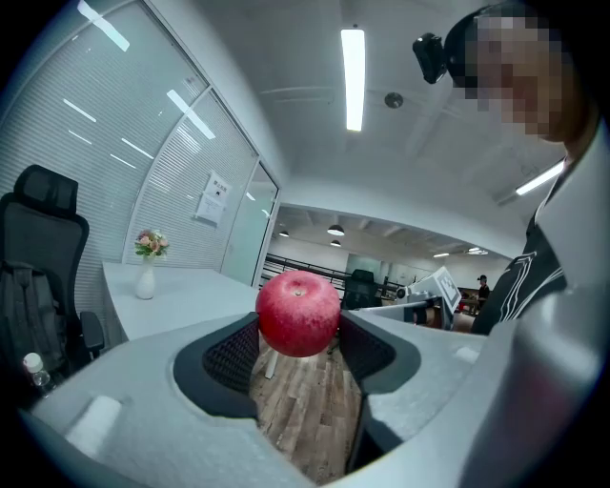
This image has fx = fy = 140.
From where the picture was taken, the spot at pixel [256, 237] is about 2.49 m away.
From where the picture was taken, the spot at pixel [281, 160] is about 2.51 m away.
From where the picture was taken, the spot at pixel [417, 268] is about 4.84 m away.
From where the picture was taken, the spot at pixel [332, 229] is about 4.29 m away.
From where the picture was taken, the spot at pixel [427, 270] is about 4.76 m away.
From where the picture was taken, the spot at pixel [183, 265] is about 1.12 m away.
